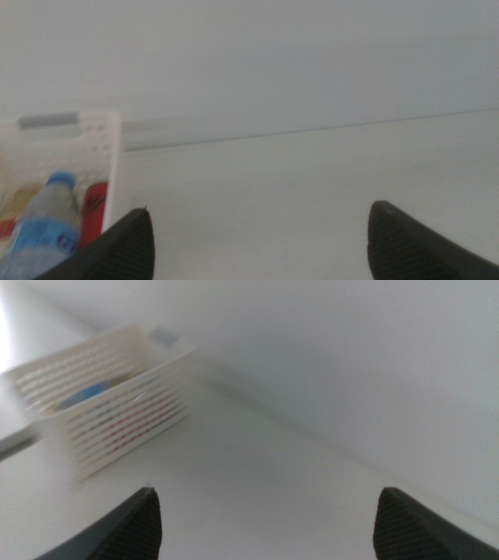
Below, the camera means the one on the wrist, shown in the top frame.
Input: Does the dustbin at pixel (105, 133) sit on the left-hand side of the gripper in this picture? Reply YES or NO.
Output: YES
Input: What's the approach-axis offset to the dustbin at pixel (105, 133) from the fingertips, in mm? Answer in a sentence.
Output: To be level with the dustbin at pixel (105, 133), the gripper must still advance 341 millimeters.
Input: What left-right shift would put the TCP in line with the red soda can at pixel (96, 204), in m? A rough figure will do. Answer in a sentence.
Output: Measured sideways from the fingers, the position of the red soda can at pixel (96, 204) is 0.20 meters to the left.
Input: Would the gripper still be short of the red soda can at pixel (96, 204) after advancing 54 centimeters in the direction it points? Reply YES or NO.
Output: NO
